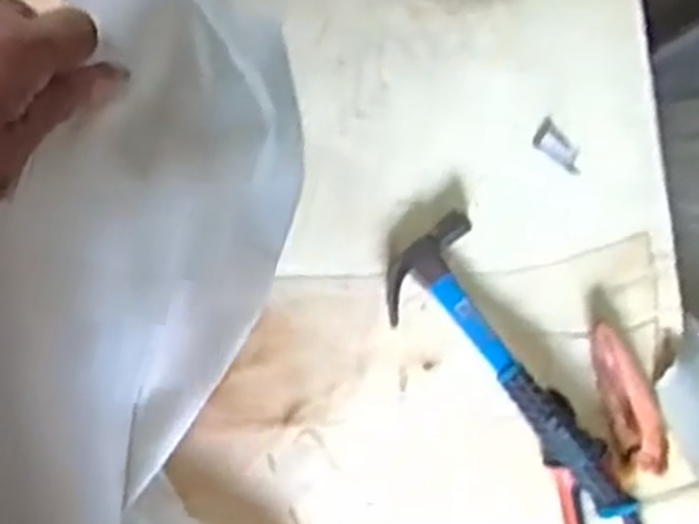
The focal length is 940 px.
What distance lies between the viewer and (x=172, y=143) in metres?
0.461

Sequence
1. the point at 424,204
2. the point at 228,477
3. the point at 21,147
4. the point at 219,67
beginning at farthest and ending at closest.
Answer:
the point at 424,204
the point at 228,477
the point at 219,67
the point at 21,147

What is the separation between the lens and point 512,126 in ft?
2.603

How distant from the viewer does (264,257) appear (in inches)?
23.51

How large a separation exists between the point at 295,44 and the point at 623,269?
33.1 centimetres

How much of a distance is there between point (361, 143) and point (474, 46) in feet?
0.417

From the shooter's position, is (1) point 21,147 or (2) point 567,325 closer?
(1) point 21,147

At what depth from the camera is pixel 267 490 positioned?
735 mm

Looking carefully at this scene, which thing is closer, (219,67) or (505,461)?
(219,67)

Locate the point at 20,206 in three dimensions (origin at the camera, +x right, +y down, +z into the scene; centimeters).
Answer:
(-13.8, -2.3, 38.5)

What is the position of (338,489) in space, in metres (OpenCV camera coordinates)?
(-0.009, 0.185, 0.752)

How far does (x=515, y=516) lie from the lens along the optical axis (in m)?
0.773

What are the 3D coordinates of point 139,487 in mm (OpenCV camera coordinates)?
(-153, 165, 664)

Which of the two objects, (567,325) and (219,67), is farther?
(567,325)

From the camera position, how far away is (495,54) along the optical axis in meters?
0.792

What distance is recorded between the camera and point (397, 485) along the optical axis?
0.763 metres

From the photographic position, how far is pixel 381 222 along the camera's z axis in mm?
783

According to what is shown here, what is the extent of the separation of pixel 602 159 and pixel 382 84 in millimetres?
193

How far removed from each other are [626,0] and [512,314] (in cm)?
28.0

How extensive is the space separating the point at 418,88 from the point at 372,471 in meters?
0.316

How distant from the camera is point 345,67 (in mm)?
787

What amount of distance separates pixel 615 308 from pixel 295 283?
0.881 ft

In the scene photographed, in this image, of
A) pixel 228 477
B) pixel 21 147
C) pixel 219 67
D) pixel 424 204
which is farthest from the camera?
pixel 424 204
